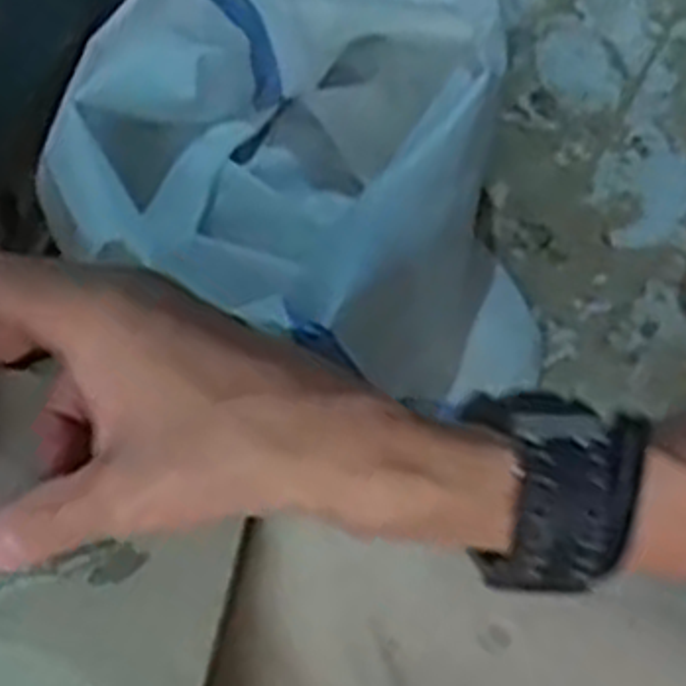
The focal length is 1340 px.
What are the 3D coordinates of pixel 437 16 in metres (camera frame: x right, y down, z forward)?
(0.071, -0.242, 1.040)

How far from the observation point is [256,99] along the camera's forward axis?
1.146 m

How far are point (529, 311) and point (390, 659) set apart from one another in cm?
67.2

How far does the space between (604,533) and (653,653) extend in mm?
88

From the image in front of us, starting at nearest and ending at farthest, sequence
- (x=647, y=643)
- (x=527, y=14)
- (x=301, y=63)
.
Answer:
(x=647, y=643) < (x=301, y=63) < (x=527, y=14)

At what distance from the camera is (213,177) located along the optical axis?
1067mm

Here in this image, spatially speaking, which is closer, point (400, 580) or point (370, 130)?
point (400, 580)

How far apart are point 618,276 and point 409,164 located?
268 mm

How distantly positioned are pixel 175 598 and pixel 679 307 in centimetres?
76.0

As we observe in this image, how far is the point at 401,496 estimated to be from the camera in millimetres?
348

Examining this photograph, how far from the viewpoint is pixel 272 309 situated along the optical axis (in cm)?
87.3

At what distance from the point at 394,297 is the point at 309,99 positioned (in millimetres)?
298

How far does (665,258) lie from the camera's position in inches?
43.44

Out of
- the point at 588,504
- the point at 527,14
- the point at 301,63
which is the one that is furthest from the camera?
the point at 527,14

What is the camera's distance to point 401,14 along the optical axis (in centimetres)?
106.5

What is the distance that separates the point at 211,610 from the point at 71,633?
0.135 ft

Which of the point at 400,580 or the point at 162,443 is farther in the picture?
the point at 400,580

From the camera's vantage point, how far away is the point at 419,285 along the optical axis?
3.101ft

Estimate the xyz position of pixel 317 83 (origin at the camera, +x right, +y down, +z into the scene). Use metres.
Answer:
(-0.021, -0.214, 1.148)

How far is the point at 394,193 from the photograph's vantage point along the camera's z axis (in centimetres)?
89.6

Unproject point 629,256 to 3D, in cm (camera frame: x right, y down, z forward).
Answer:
(23.2, -6.9, 110.4)

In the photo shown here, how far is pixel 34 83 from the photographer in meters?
1.024

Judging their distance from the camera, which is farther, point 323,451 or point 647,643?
point 647,643
